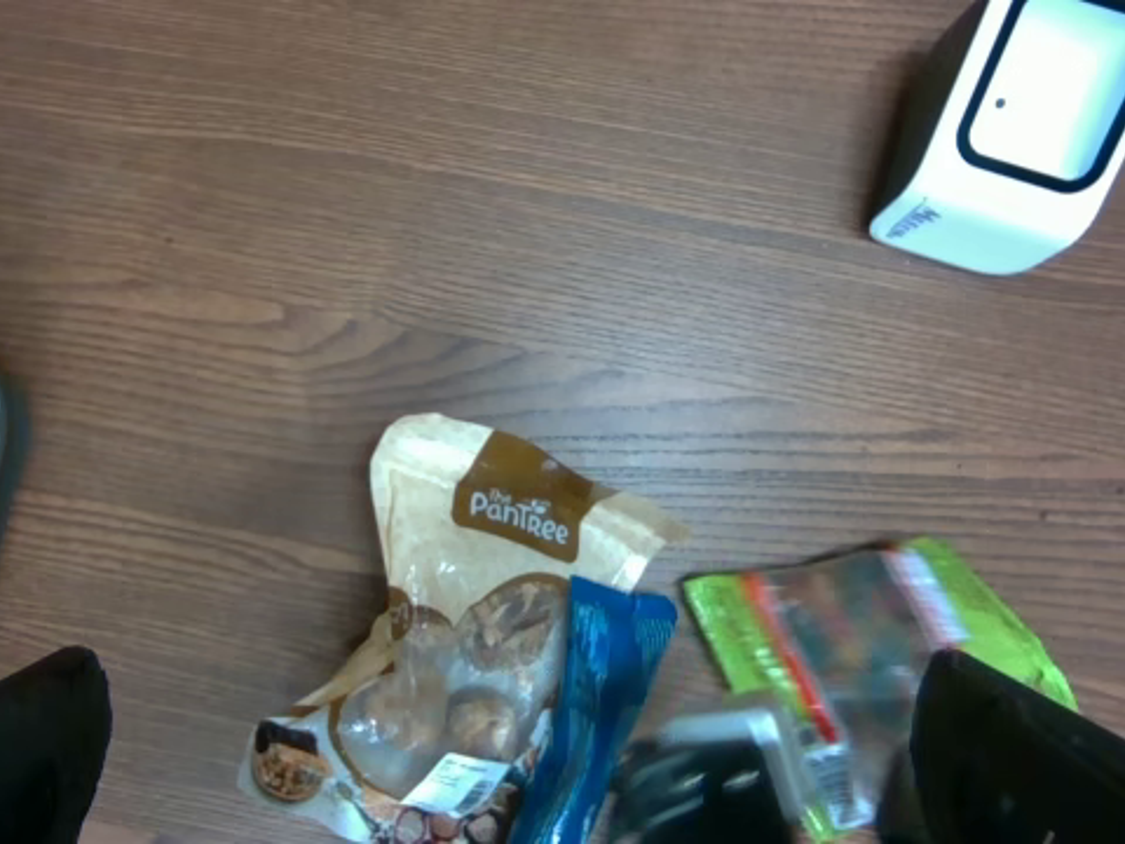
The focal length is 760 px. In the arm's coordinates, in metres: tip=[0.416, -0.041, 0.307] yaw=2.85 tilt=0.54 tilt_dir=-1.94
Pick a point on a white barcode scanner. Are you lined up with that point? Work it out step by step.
White barcode scanner: pixel (1030, 97)
Where the gripper would land: (467, 543)
Error right in the picture ≈ 0.260 m
Error up in the picture ≈ 0.212 m
Picture right, in the arm's axes = (cos(yaw), sin(yaw)) = (cos(2.85), sin(2.85)) = (-0.958, 0.287)
Picture up, in the arm's axes = (-sin(yaw), cos(yaw)) = (-0.287, -0.958)
Move = error right * picture right + error up * picture up = 0.260 * (-0.958, 0.287) + 0.212 * (-0.287, -0.958) = (-0.310, -0.128) m
Goal = tip + move = (0.416, -0.041) + (-0.310, -0.128) = (0.106, -0.169) m
Length of the move = sqrt((-0.310)^2 + (-0.128)^2) = 0.335 m
Lined up (within 0.02 m)? 0.335 >= 0.02, so no
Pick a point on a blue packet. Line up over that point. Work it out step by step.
Blue packet: pixel (619, 622)
Where the gripper would land: (467, 543)
Error right in the picture ≈ 0.076 m
Error up in the picture ≈ -0.040 m
Picture right, in the arm's axes = (cos(yaw), sin(yaw)) = (cos(2.85), sin(2.85)) = (-0.958, 0.287)
Picture up, in the arm's axes = (-sin(yaw), cos(yaw)) = (-0.287, -0.958)
Move = error right * picture right + error up * picture up = 0.076 * (-0.958, 0.287) + (-0.040) * (-0.287, -0.958) = (-0.061, 0.060) m
Goal = tip + move = (0.416, -0.041) + (-0.061, 0.060) = (0.355, 0.019) m
Length of the move = sqrt((-0.061)^2 + 0.060^2) = 0.086 m
Already lined up (within 0.02 m)? 0.086 >= 0.02, so no
